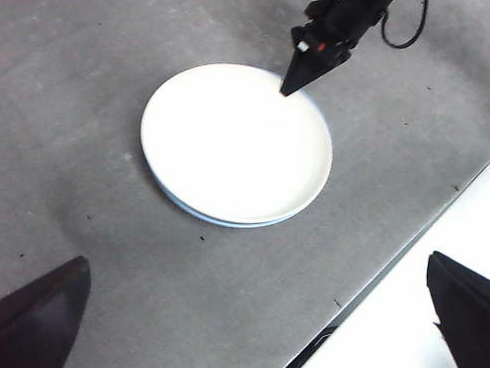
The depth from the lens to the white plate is 54.1 cm.
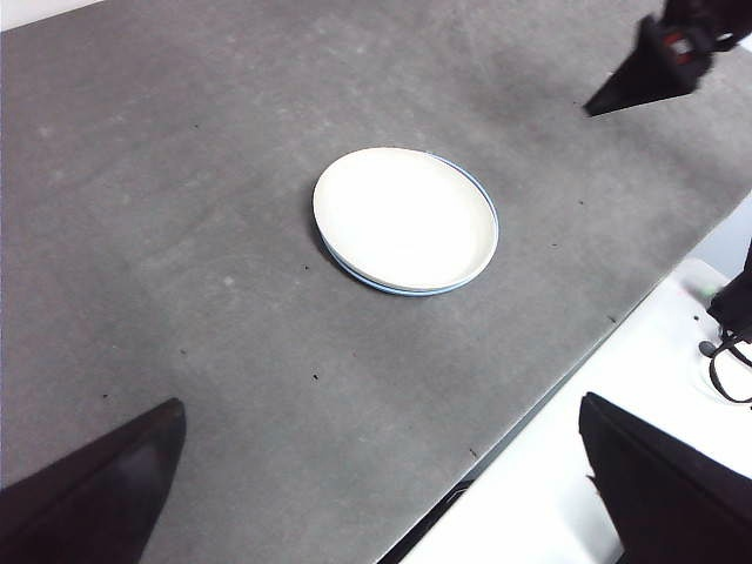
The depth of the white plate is 59.3 cm.
